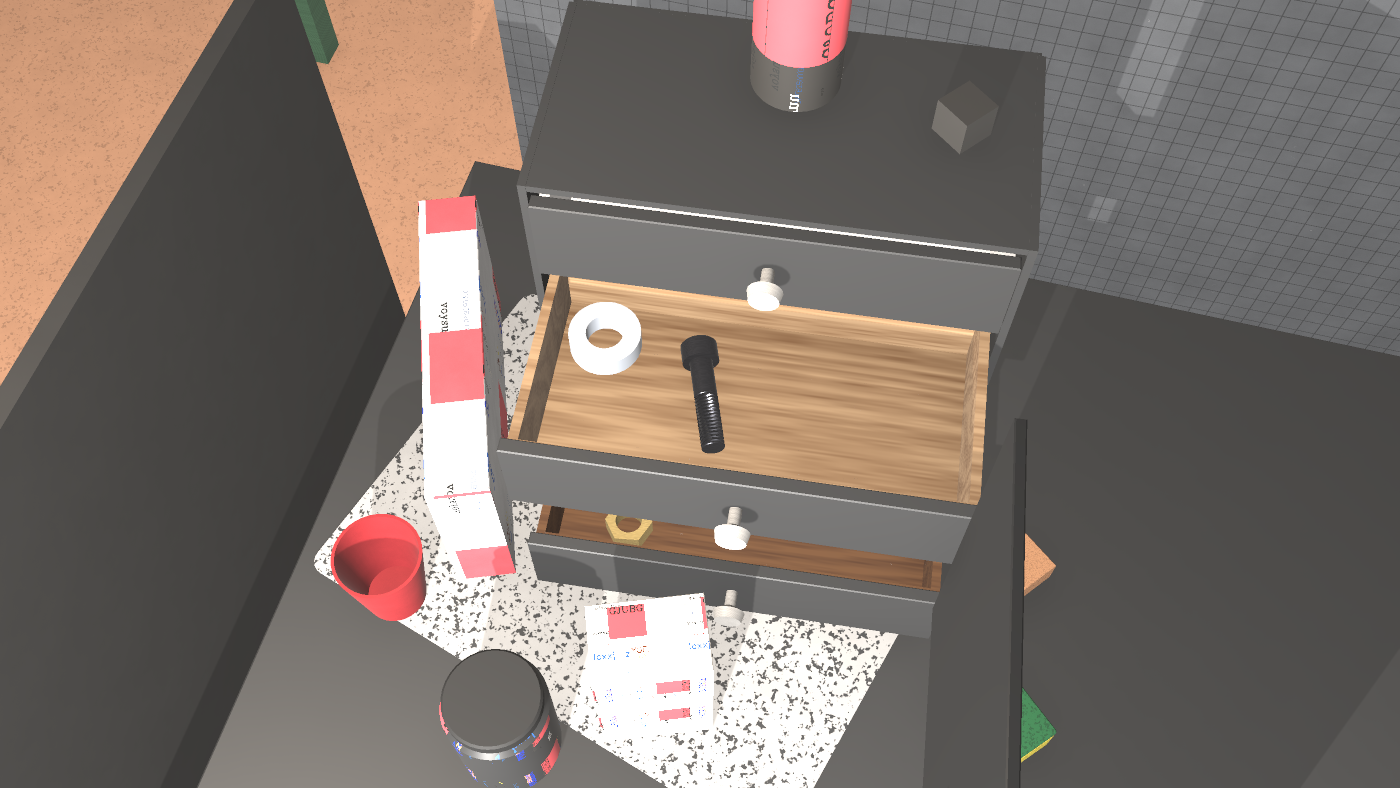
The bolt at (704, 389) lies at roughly 108.8 centimeters from the camera.
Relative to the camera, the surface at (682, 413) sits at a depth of 110.6 centimeters.
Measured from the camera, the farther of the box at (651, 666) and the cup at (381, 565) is the cup.
